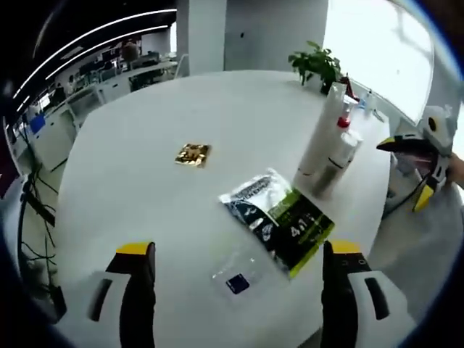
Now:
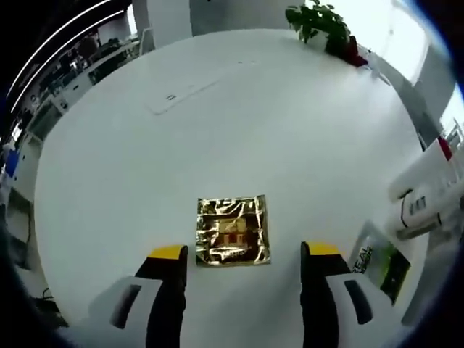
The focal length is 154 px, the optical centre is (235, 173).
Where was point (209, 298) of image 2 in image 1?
[172, 175]
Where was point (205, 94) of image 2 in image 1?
[207, 110]
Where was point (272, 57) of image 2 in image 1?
[261, 94]
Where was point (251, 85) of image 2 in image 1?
[233, 109]
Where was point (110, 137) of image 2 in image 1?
[151, 119]
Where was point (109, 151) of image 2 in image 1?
[150, 124]
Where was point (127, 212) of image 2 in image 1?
[153, 145]
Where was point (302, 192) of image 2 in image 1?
[232, 148]
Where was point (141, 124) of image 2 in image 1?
[170, 117]
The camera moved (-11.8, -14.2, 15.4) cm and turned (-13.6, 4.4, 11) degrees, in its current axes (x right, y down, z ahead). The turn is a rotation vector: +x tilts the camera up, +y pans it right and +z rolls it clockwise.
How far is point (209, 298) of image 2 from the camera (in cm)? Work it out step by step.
In image 1: (172, 175)
Lens distortion: too large to triangulate
Estimated depth ≈ 9.9 cm
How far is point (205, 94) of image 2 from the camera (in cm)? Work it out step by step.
In image 1: (207, 110)
Lens distortion: too large to triangulate
Estimated depth ≈ 23.0 cm
